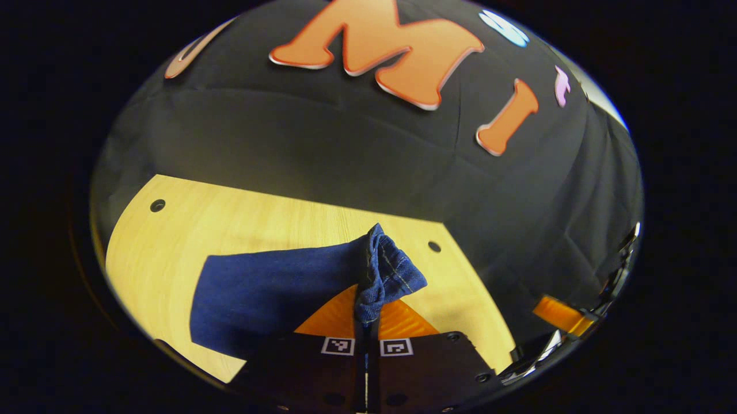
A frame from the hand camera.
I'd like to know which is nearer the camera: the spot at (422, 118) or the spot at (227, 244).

spot at (227, 244)

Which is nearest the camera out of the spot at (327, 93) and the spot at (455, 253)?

spot at (327, 93)

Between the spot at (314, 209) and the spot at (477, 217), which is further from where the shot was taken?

spot at (477, 217)

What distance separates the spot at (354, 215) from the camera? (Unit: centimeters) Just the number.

57.8

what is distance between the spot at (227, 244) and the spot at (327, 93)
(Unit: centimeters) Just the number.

41.2

